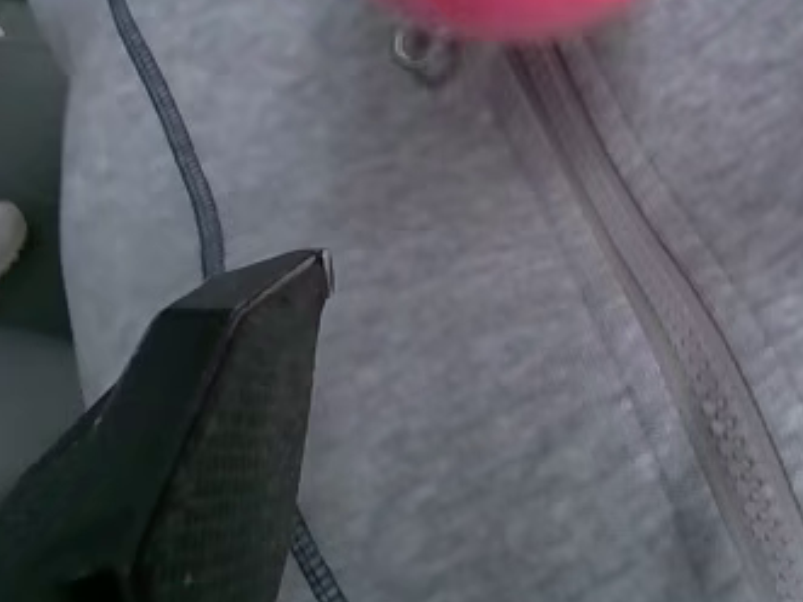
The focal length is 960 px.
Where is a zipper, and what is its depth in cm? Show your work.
Location: (738, 459)
Opposite edges: (686, 421), (750, 391)
Size in pixels = √((750 − 686)² + (421 − 391)²) = 71 px
Real size ≈ 1.3 cm
Distance = focal length × real size / size in pixels = 960 × 1.3 / 71 = 17.6 cm
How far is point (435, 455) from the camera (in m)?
0.183
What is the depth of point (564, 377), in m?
0.186
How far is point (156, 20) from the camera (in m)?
0.260
